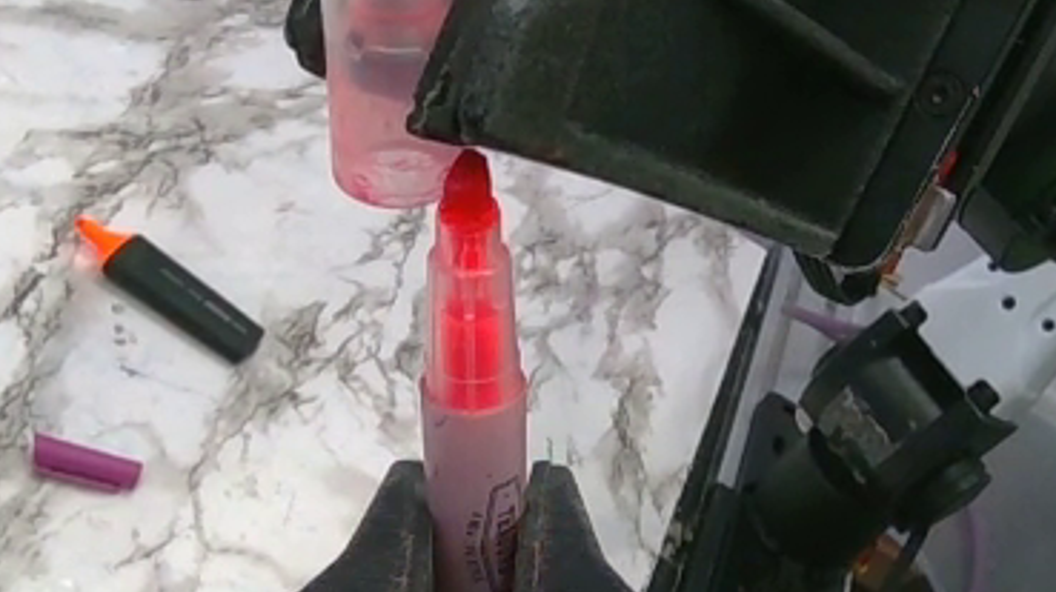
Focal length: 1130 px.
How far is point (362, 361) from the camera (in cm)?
54.9
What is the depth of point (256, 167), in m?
0.61
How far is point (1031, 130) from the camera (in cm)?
26.4
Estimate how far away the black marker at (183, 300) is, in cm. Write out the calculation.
Actual size ~ 10.0 cm
Edge pixels: (78, 222), (250, 350)
Size in the image = sqrt((250 - 78)**2 + (350 - 222)**2) = 214 px
Depth = focal length * actual size / size in the image = 1130 * 10.0 / 214 = 52.8 cm
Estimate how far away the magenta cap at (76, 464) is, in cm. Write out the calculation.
Actual size ~ 3.9 cm
Edge pixels: (34, 452), (135, 481)
Size in the image = sqrt((135 - 34)**2 + (481 - 452)**2) = 105 px
Depth = focal length * actual size / size in the image = 1130 * 3.9 / 105 = 42.0 cm
